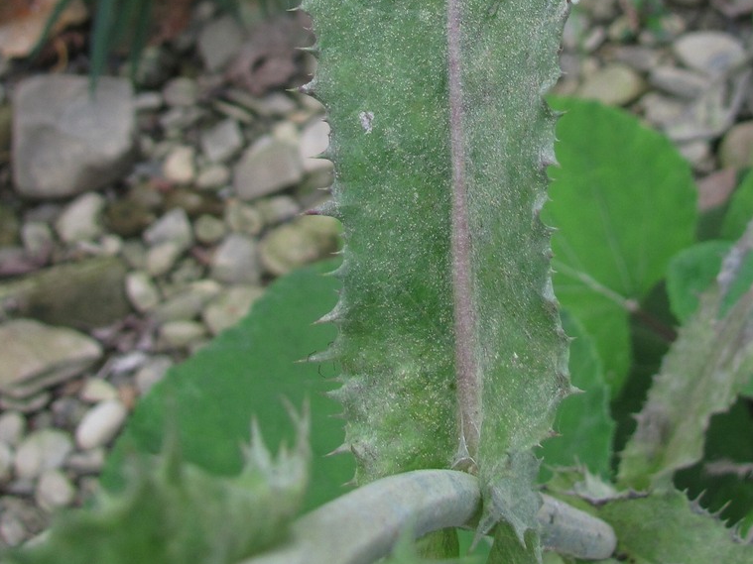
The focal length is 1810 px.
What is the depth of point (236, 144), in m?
0.53
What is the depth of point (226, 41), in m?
0.54
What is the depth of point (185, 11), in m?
0.55
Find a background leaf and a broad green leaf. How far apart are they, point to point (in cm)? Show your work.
Background leaf: pixel (614, 220), depth ≈ 46.3 cm
Broad green leaf: pixel (448, 8), depth ≈ 33.6 cm
Difference in the image plane ≈ 6.7 cm
Depth difference = 46.3 − 33.6 = 12.7 cm
Straight-line distance = √(difference in the image plane² + depth difference²) = √(6.7² + 12.7²) = 14.4 cm
